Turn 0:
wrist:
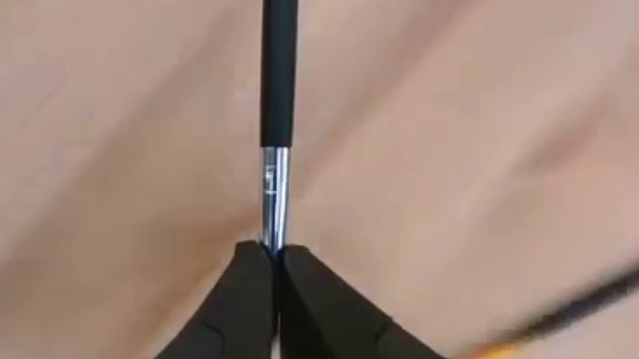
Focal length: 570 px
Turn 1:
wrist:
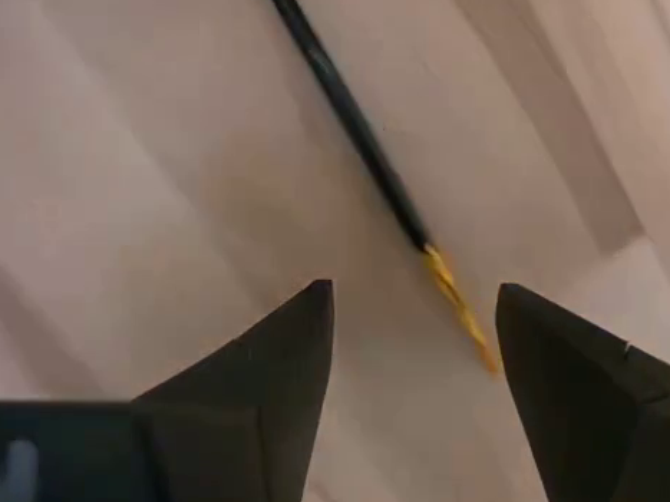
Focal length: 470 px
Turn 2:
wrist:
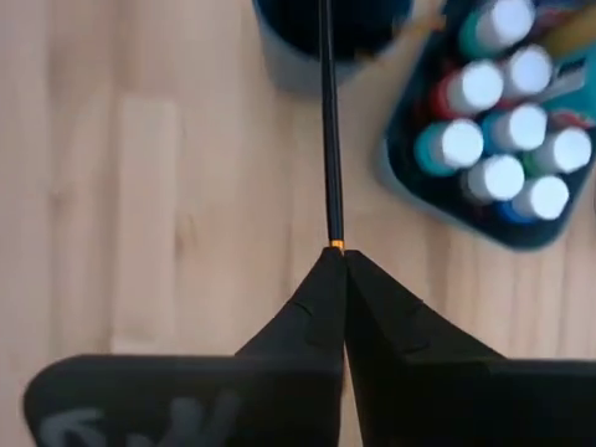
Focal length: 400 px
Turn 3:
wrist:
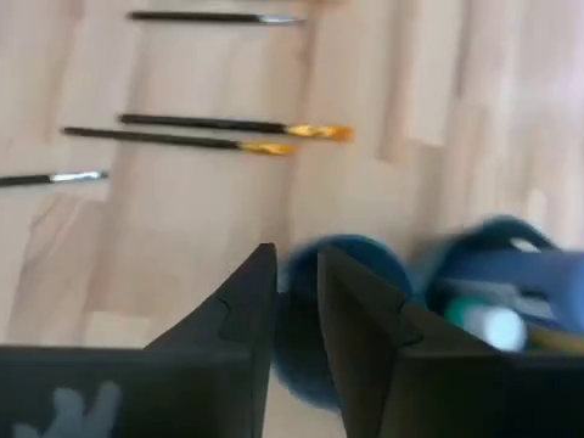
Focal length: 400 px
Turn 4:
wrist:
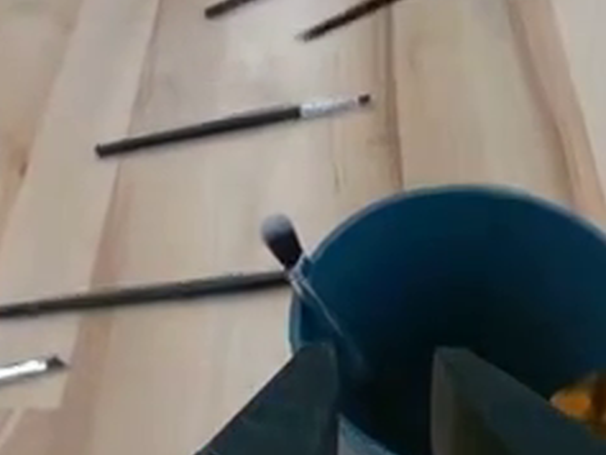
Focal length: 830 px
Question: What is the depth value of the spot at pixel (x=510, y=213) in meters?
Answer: ~0.215 m

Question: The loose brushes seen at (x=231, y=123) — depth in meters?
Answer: ~0.426 m

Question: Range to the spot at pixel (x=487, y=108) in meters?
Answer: ~0.426 m

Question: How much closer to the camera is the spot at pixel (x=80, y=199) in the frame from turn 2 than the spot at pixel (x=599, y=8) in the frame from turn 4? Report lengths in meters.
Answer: 0.173 m

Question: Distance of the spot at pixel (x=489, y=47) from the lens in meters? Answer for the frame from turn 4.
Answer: ~0.461 m

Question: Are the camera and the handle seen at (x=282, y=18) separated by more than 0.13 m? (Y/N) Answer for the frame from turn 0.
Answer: N

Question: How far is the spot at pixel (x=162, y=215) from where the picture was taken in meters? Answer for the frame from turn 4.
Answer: ~0.387 m

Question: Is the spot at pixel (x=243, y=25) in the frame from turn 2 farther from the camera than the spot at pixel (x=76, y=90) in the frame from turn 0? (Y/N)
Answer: Y

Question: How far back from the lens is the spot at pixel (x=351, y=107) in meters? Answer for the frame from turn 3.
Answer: ~0.341 m

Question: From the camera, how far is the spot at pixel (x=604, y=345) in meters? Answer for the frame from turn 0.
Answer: ~0.173 m

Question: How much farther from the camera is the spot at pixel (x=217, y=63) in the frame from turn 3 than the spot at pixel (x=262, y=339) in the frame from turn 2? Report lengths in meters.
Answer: 0.248 m

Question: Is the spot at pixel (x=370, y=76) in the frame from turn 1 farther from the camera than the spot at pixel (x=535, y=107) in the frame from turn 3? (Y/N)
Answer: N

